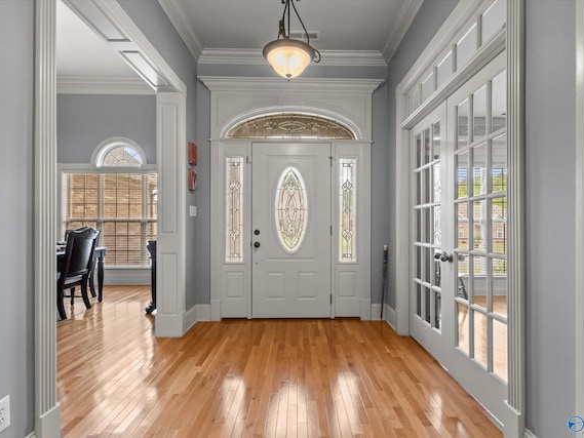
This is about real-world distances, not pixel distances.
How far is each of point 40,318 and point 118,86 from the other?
213 inches

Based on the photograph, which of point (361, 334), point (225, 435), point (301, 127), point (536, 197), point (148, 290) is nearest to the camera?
point (536, 197)

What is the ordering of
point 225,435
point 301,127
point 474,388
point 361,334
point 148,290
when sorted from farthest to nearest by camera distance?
point 148,290 > point 301,127 > point 361,334 > point 474,388 > point 225,435

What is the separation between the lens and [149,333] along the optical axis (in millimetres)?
3807

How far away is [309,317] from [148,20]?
3.43 m

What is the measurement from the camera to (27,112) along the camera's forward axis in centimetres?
166

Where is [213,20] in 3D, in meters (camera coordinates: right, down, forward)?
(-0.79, -2.02, 3.65)

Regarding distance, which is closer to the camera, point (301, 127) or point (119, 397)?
point (119, 397)

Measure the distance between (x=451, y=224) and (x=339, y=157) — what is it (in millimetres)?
1940

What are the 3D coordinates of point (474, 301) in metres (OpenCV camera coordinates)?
(1.22, 0.55, 2.35)

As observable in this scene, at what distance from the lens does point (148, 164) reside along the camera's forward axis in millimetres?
6338

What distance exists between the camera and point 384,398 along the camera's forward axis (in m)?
2.34

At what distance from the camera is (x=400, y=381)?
8.53 ft

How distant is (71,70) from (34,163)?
16.2ft

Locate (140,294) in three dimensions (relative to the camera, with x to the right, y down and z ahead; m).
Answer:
(-2.39, 1.20, 5.71)

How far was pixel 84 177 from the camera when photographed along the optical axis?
254 inches

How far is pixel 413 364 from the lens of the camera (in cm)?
291

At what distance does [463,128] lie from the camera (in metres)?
2.55

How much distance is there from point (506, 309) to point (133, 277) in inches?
238

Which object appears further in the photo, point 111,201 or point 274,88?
point 111,201

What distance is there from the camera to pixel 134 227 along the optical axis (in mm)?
6538

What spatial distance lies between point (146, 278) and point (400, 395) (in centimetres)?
526

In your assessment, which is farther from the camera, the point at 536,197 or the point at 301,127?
the point at 301,127
